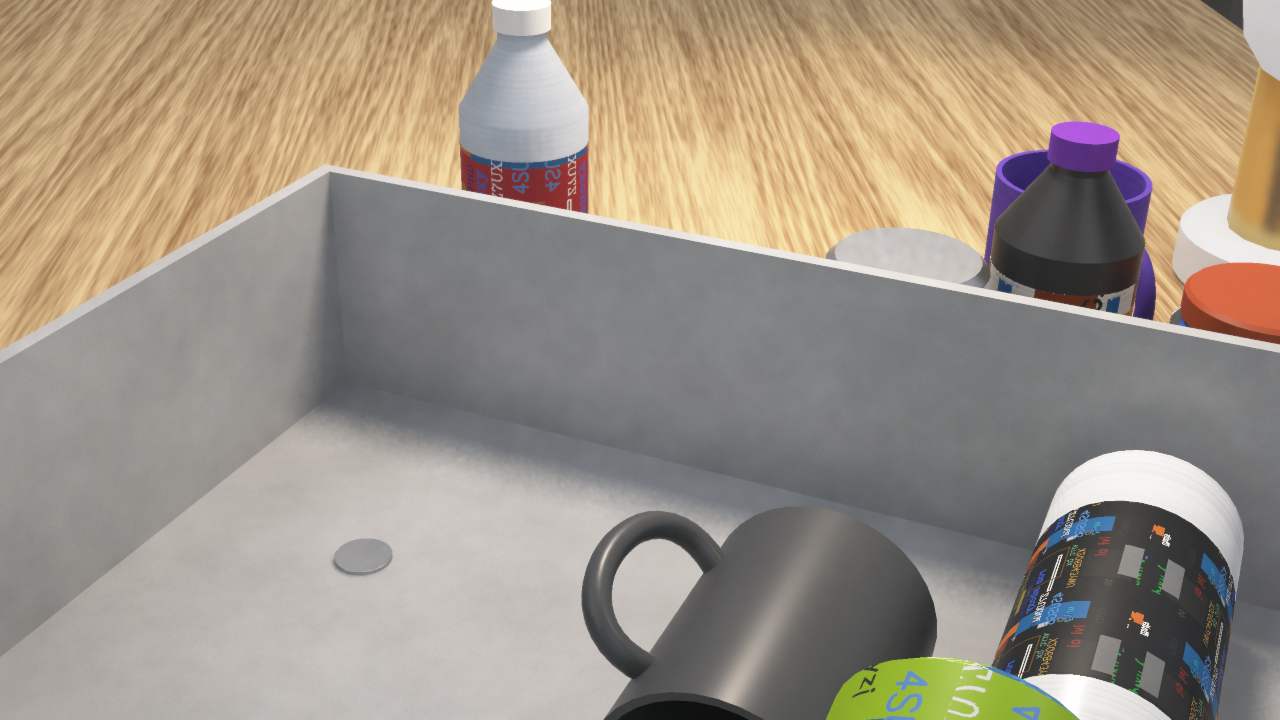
Camera distance of the point at x=856, y=35, in m? Tell me briefly.
That's 1.384 m.

Camera-to-coin @ x=363, y=556 range, in m? Tell me briefly.
It's roughly 0.663 m from the lens.

When you look at this photo, can you tell me which of the two, the mug @ x=762, y=616 or the point at x=754, y=190, is positioned farther away from the camera that took it? Tell me briefly.
The point at x=754, y=190 is further.

